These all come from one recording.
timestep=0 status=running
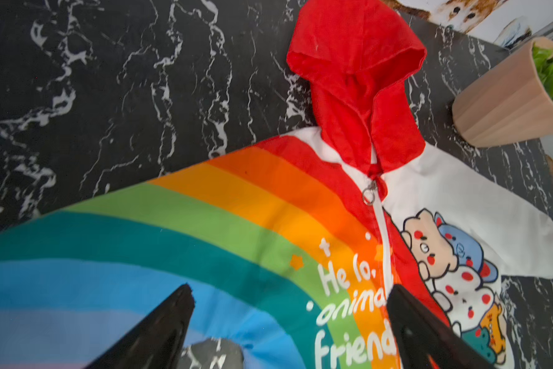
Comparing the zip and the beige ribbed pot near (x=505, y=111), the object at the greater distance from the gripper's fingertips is the beige ribbed pot.
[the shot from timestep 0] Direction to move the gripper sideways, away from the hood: left.
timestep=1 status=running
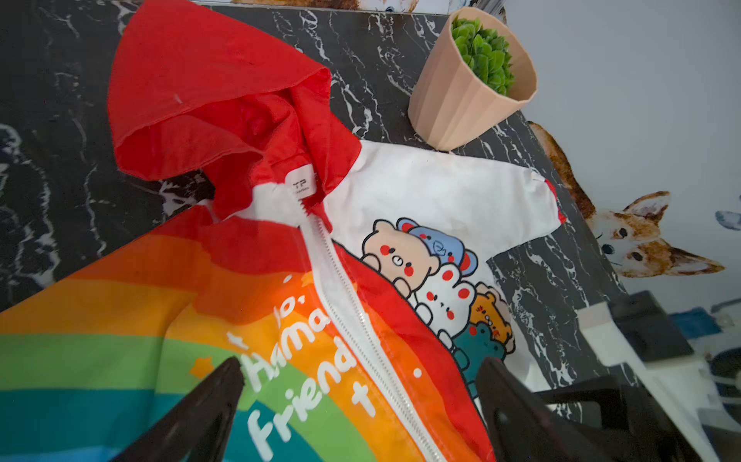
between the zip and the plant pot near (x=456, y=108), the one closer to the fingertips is the zip.
